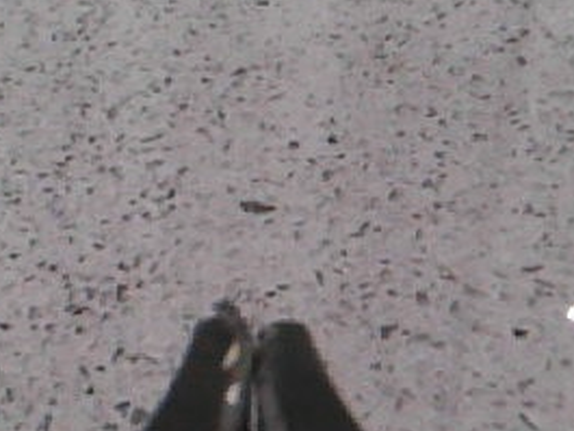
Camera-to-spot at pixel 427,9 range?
Depth: 23.5 centimeters.
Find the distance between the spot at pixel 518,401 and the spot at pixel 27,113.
I get 10.8 centimeters.
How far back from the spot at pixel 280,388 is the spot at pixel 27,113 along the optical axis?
Depth difference is 10.7 centimeters.
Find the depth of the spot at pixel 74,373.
It's roughly 16.4 centimeters from the lens.
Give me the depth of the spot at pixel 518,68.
The spot at pixel 518,68 sits about 22.0 centimeters away.
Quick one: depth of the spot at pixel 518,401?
Around 16.2 centimeters.
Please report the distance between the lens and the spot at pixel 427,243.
Depth: 18.4 centimeters.
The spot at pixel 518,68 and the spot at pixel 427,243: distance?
Estimated: 5.5 centimeters.
